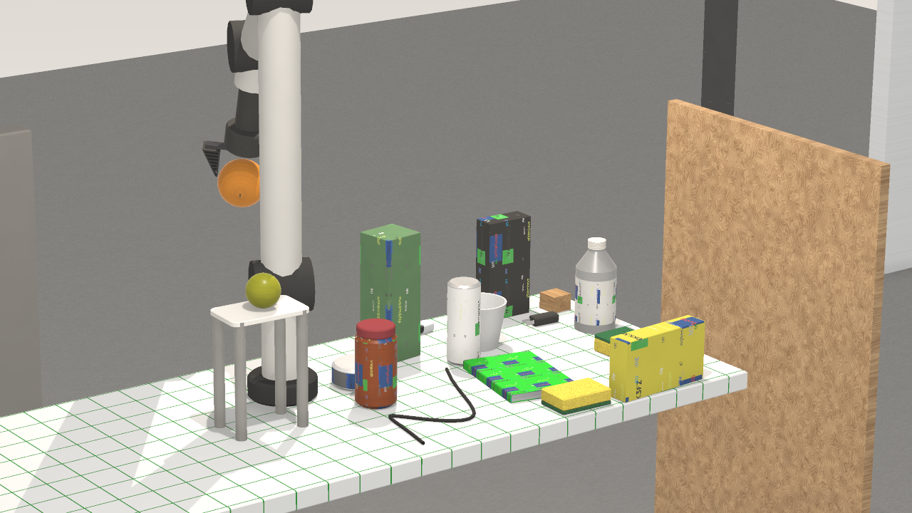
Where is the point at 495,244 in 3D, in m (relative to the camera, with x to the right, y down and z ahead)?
(0.065, -0.021, 4.459)

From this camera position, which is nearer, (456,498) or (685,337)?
(685,337)

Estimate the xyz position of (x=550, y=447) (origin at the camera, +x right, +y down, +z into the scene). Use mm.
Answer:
(199, 402, 5690)

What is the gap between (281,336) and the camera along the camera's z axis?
4033mm

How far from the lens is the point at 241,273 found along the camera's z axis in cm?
681.4

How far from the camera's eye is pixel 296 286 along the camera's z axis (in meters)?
4.061

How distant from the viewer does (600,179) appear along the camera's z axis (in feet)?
25.184

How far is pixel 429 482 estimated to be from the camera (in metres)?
5.499

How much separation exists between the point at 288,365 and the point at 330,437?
175 mm

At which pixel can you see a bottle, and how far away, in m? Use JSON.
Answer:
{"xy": [595, 289], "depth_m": 4.414}

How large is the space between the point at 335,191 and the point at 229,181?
123.45 inches

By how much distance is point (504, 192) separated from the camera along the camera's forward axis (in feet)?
24.744

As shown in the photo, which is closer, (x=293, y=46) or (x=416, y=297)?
(x=293, y=46)

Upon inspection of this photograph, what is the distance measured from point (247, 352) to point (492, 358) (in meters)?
2.041

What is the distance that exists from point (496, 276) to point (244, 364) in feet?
2.221

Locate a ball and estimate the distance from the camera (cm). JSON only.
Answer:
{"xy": [263, 290], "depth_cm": 393.8}

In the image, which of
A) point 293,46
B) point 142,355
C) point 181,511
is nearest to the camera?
point 181,511

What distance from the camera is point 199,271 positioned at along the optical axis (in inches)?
268.59

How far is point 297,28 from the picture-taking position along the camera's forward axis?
395.7 cm
